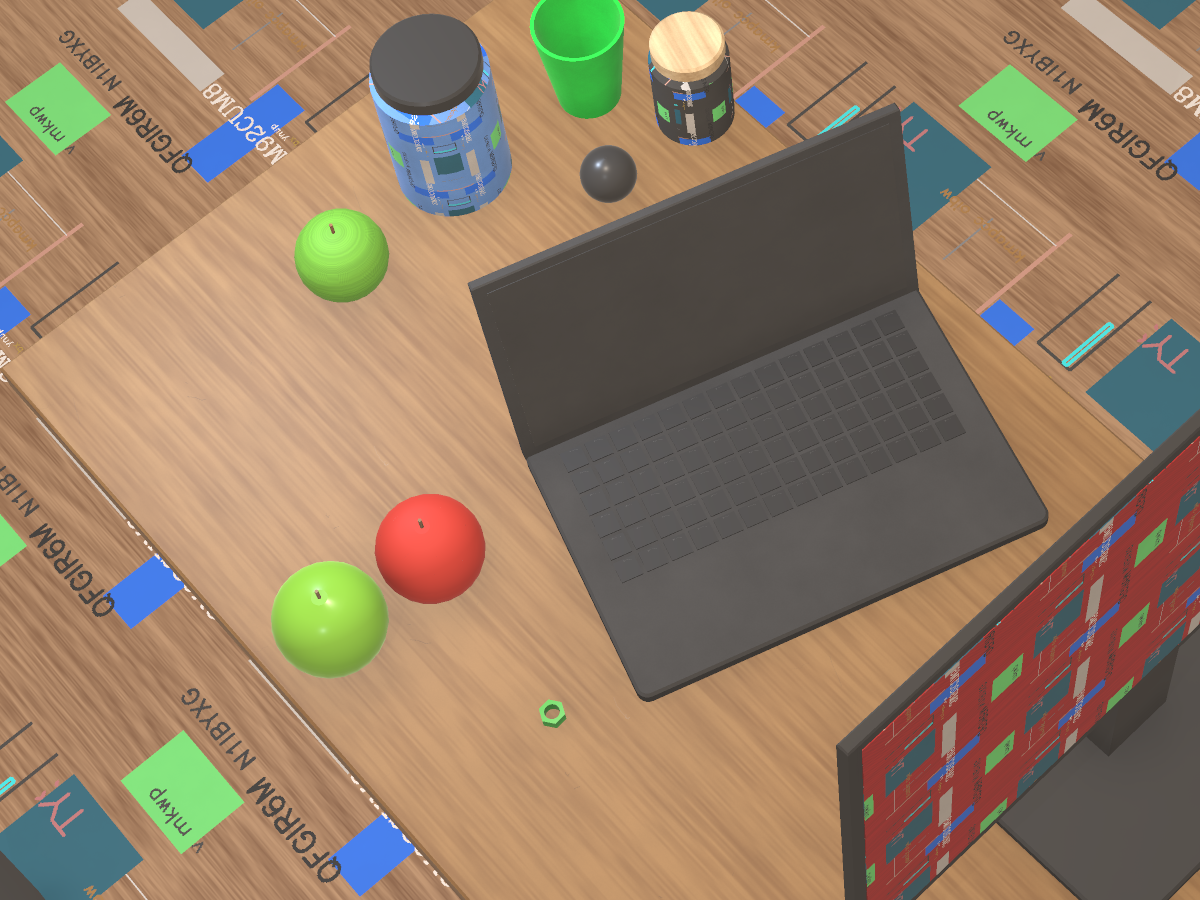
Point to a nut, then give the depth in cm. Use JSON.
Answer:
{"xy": [548, 707], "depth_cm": 174.8}

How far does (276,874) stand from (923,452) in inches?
39.64

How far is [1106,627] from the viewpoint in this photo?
55.44 inches

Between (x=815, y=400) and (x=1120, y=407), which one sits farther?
(x=1120, y=407)

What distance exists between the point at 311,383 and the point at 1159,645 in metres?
0.67

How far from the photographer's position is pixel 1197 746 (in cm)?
168.3

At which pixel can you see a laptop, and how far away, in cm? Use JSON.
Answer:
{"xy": [750, 408], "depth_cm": 182.8}

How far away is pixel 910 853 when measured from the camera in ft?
4.70

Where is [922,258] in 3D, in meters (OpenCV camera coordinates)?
(0.348, -0.207, 2.788)

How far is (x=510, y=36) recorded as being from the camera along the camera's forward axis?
2016mm

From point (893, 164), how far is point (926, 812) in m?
0.53

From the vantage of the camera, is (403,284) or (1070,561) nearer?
(1070,561)

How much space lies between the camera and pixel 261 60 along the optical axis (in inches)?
118.14

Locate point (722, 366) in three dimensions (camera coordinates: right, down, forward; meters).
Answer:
(0.087, -0.059, 1.839)

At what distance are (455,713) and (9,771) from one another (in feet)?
3.30

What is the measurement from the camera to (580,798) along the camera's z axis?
5.645ft

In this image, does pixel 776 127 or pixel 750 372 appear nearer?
pixel 750 372

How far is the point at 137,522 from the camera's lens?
1852 mm

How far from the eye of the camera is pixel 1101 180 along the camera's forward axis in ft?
9.22
